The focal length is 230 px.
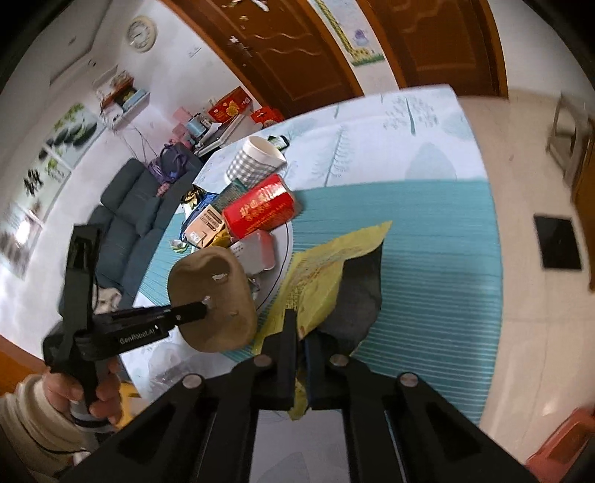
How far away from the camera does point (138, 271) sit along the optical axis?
4.693 feet

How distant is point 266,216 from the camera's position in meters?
0.27

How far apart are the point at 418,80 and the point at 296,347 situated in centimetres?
204.2

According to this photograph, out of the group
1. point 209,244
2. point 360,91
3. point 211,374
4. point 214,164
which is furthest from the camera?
point 360,91

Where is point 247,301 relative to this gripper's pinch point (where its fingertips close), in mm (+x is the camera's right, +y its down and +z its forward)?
(-44, 3, 59)

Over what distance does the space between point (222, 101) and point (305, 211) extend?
1.97m

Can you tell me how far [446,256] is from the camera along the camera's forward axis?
16.0cm

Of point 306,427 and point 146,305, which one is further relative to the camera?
point 146,305

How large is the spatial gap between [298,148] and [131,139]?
2.64 m

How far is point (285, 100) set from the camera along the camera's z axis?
1.86m

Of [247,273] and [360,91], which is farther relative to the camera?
[360,91]

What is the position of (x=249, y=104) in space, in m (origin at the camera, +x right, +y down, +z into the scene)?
(-0.451, -1.395, 1.735)

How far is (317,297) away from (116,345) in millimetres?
145

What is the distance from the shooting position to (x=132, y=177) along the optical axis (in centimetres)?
171.0

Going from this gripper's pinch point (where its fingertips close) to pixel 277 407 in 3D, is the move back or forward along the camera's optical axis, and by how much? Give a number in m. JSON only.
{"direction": "back", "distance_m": 0.065}

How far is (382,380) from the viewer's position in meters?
0.07

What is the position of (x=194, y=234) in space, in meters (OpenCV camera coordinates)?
(-0.141, -0.029, 0.288)

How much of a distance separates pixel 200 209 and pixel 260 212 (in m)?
0.16

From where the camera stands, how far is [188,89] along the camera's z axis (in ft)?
5.49

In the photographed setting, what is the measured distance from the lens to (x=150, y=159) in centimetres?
205.5

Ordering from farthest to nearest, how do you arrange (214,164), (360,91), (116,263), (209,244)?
(116,263) → (360,91) → (214,164) → (209,244)

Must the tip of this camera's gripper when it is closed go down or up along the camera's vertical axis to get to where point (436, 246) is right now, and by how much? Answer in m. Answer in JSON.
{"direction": "up", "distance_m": 0.045}

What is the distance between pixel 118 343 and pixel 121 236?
7.118 feet

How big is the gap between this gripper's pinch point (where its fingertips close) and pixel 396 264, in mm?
103

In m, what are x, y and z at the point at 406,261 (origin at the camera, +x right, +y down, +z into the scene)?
(0.092, 0.005, 0.179)

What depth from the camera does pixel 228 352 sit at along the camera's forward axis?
9.14 inches

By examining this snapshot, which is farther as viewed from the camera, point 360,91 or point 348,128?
point 360,91
